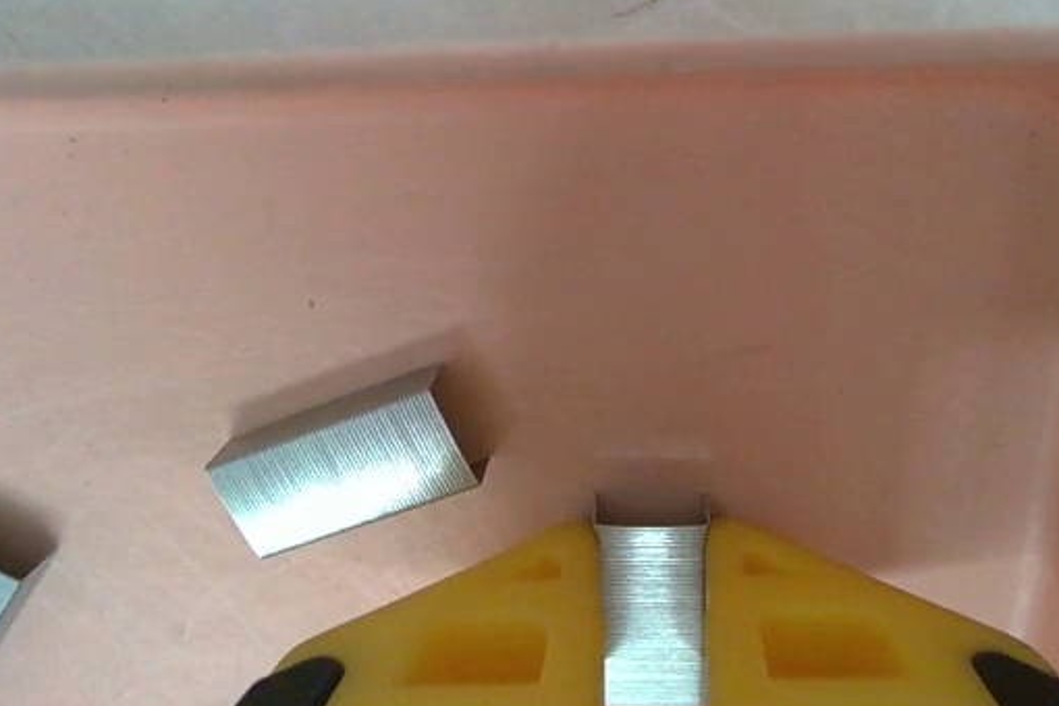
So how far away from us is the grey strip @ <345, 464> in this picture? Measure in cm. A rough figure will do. 8cm
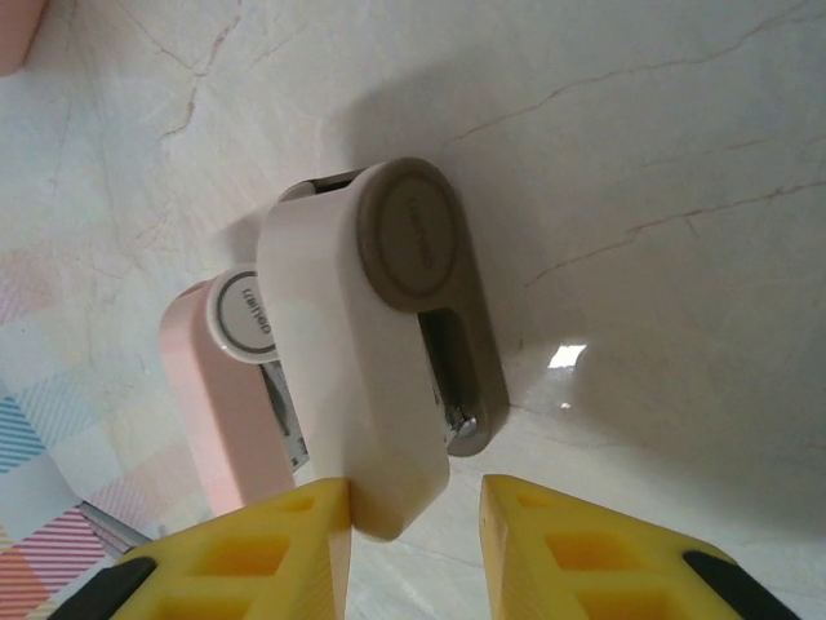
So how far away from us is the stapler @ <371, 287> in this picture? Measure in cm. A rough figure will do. 8cm
